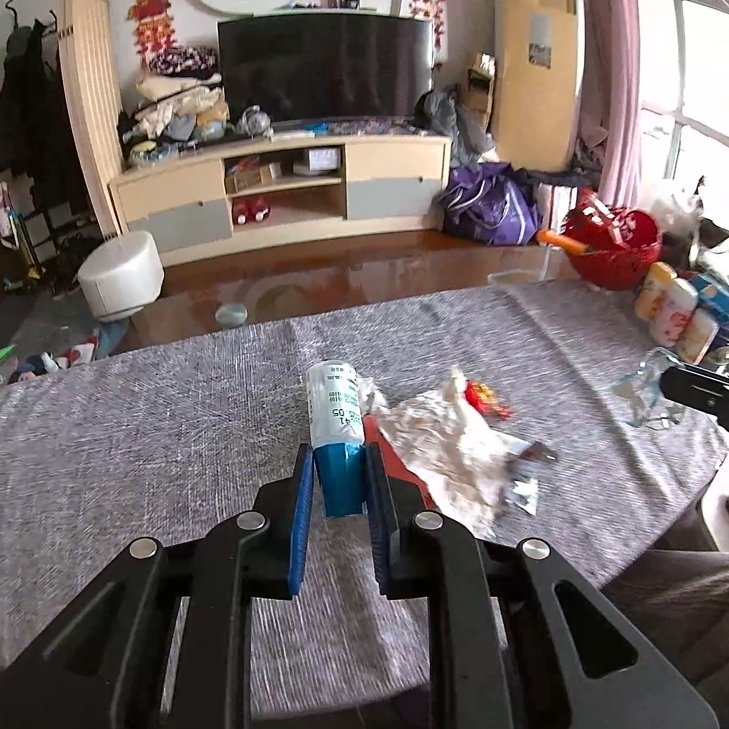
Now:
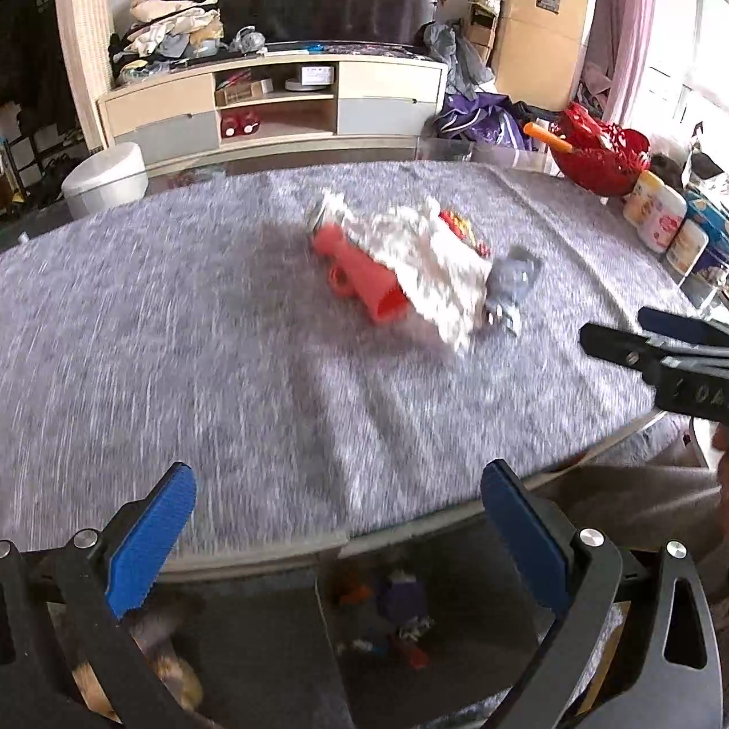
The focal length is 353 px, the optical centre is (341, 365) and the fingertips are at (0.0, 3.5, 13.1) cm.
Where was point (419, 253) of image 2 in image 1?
[447, 455]
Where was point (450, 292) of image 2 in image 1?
[475, 491]
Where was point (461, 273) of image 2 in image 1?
[485, 469]
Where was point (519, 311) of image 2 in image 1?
[535, 485]
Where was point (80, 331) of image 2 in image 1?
[130, 509]
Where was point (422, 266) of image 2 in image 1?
[450, 468]
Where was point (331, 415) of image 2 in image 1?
[373, 609]
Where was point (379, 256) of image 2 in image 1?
[412, 467]
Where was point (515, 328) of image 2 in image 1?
[530, 507]
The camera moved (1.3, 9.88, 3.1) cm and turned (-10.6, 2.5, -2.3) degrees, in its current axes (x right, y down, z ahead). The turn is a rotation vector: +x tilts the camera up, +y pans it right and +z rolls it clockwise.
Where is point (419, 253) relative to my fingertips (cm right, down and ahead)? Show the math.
Match in image 1: (447, 455)
Lens distortion: too large to triangulate
Depth ~ 22.4 cm
Right of the camera ~ 5.2 cm
Down from the camera ~ -7.5 cm
From the fingertips = (right, down, depth) - fingertips = (5.2, -7.5, 22.4) - (0.0, 3.5, 13.1) = (5.2, -11.0, 9.3) cm
Would the fingertips close on that exact spot? no
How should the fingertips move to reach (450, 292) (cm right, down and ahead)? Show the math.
Match in image 1: (475, 491)
Lens distortion: too large to triangulate
Depth ~ 21.9 cm
Right of the camera ~ 7.1 cm
Down from the camera ~ -4.8 cm
From the fingertips = (right, down, depth) - fingertips = (7.1, -4.8, 21.9) - (0.0, 3.5, 13.1) = (7.1, -8.3, 8.8) cm
Would the fingertips close on that exact spot? no
